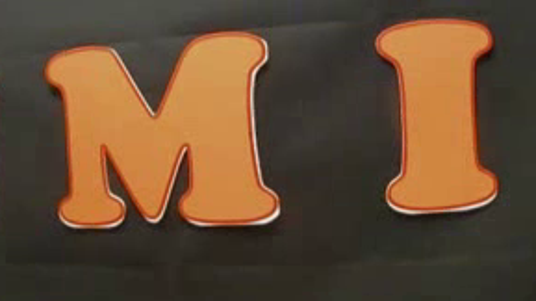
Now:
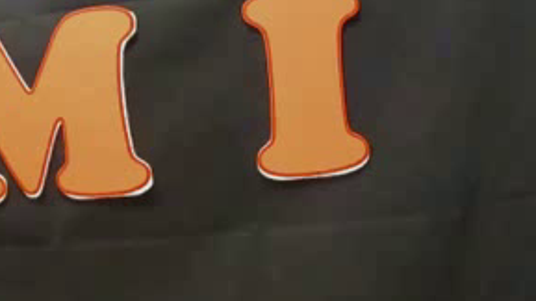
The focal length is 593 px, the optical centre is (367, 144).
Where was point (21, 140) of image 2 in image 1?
[143, 163]
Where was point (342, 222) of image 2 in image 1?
[466, 256]
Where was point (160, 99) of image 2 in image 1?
[290, 128]
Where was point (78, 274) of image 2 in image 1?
[196, 298]
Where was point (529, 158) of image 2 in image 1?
out of view
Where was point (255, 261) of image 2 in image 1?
[379, 292]
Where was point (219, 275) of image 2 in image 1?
out of view
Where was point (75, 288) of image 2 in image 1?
out of view
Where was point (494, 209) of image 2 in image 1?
out of view
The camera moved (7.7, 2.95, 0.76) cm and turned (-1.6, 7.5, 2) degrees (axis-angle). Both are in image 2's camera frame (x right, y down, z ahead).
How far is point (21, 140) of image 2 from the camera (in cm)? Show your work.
Match in image 1: (143, 163)
Lens distortion: too large to triangulate
Depth ~ 75.6 cm
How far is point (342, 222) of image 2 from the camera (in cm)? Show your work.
Match in image 1: (466, 256)
Lens distortion: too large to triangulate
Depth ~ 82.3 cm
